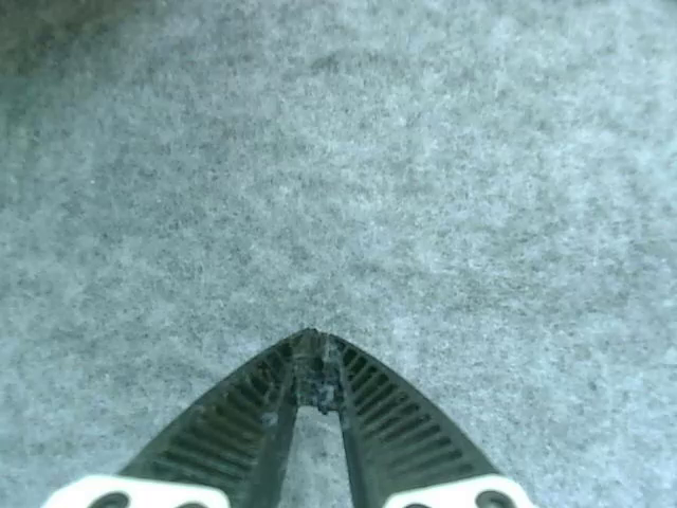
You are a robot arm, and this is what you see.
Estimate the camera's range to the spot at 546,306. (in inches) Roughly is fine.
Roughly 5in.
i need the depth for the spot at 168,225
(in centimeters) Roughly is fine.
I'd estimate 15cm.
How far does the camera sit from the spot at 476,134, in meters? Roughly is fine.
0.15m, roughly.
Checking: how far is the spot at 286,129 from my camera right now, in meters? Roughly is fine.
0.15m from the camera.
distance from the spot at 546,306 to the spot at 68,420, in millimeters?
Somewhere around 141mm.
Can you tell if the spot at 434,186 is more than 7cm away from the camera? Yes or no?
yes
